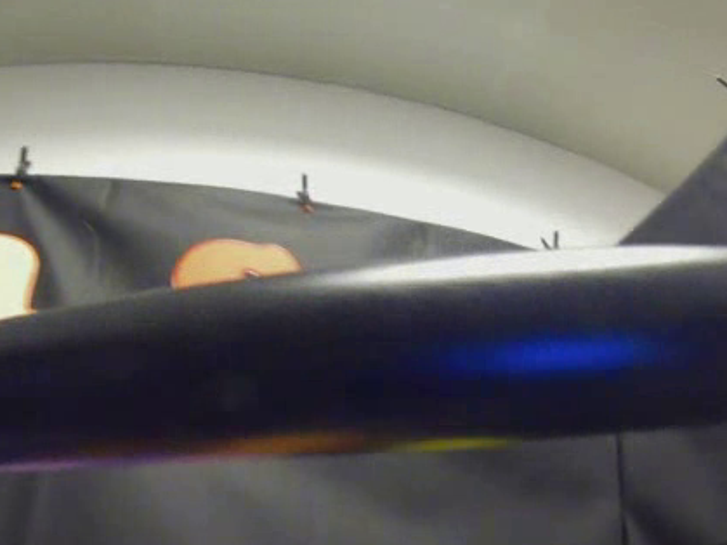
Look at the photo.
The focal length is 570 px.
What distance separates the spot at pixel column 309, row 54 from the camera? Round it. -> 1.83m.
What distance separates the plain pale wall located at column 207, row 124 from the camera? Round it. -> 1.50m.
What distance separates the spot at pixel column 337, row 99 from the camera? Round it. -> 1.86m.
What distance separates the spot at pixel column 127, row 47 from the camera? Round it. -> 1.64m.
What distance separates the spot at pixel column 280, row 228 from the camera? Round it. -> 0.90m.
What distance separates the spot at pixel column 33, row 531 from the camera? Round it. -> 0.41m.
